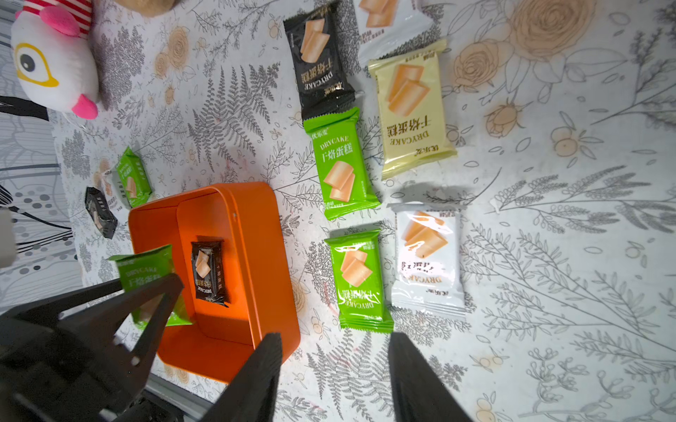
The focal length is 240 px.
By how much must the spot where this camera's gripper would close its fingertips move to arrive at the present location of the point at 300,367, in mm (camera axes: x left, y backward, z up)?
(40, -172, -114)

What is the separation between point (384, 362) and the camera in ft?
0.716

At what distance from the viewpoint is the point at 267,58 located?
9.16 inches

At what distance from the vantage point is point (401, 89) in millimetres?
168

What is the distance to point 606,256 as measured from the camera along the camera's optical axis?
141 millimetres

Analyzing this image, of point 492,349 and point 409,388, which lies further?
point 492,349

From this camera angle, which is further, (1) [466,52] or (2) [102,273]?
(2) [102,273]

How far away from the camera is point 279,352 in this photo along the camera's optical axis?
0.094 meters

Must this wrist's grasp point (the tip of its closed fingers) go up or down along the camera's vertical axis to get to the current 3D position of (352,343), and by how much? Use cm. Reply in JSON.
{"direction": "down", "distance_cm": 7.0}

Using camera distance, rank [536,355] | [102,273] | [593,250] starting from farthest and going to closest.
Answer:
[102,273] > [536,355] > [593,250]

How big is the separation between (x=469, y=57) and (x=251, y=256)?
8.74 inches

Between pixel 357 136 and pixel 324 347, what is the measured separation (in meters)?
0.200

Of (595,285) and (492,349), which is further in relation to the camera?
(492,349)

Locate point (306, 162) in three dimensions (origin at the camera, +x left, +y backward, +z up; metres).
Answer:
(0.027, -0.229, 0.044)

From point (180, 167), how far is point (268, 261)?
0.195 m

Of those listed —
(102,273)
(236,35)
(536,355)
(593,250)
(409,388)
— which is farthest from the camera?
(102,273)

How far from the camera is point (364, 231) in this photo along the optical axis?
8.30 inches

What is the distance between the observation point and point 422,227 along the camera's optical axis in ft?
0.561

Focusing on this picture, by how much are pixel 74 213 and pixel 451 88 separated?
0.739m

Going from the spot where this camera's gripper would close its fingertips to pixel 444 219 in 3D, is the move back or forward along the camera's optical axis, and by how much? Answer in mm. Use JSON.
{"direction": "forward", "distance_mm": 69}

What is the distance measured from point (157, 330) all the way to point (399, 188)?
0.220 metres

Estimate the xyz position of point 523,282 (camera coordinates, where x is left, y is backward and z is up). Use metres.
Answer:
(-0.130, -0.162, -0.046)

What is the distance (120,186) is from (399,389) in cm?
49.1

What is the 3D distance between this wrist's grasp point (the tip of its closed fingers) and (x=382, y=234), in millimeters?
120

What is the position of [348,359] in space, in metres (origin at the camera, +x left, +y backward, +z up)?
(-0.013, -0.236, -0.138)

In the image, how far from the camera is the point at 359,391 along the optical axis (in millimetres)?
235

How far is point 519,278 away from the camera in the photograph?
6.41 inches
